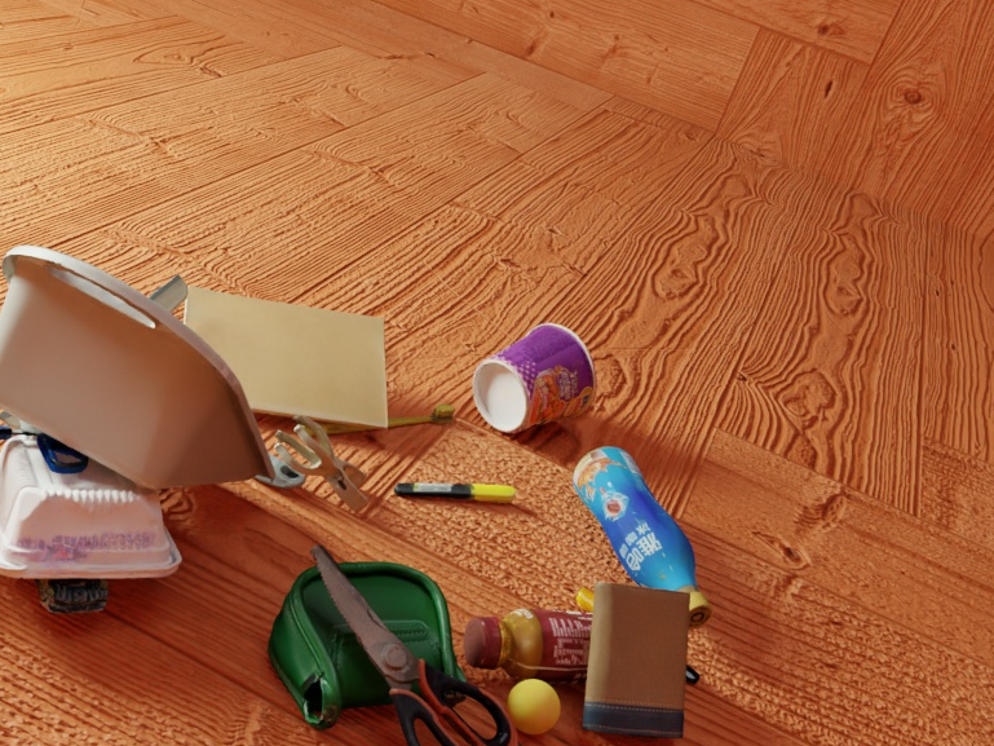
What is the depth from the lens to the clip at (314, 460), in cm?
107.2
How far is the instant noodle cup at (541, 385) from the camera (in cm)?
128.1
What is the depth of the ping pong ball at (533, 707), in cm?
89.0
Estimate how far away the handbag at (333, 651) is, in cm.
87.5
